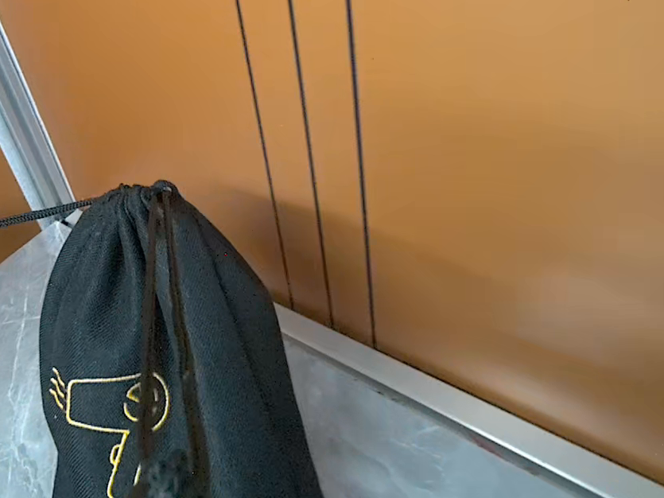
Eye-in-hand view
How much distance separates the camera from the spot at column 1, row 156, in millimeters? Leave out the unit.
530
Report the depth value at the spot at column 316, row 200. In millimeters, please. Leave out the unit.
376
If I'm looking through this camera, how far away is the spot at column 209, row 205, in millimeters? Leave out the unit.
447
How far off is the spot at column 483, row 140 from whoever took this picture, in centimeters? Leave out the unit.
29.0
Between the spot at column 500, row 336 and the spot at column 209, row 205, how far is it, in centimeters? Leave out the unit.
22.8
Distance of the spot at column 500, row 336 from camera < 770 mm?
Yes.
